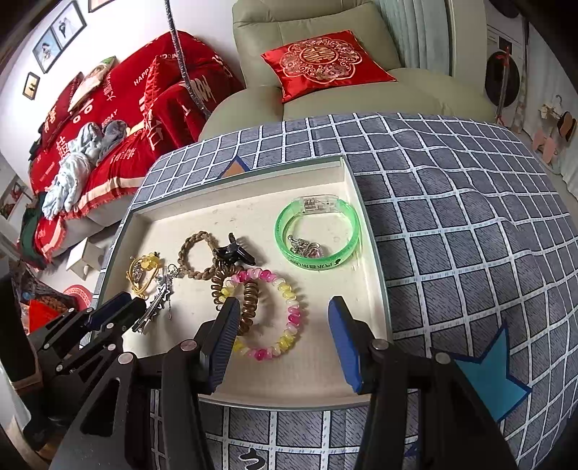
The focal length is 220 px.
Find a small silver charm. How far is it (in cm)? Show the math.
Position in the image: (307, 250)
Opposite edges: (290, 244), (322, 253)
Apparent size = √((322 - 290)² + (253 - 244)²) = 33 px
Physical size ≈ 2.9 cm
Depth = focal length × physical size / apparent size = 220 × 2.9 / 33 = 19.3 cm
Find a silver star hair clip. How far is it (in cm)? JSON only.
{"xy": [155, 307], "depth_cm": 19.6}
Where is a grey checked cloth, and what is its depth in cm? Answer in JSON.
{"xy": [452, 217], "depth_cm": 17.2}
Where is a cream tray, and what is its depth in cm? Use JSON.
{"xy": [253, 188], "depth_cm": 23.8}
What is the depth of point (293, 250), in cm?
18.8
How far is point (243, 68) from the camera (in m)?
0.803
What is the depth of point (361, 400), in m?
0.099
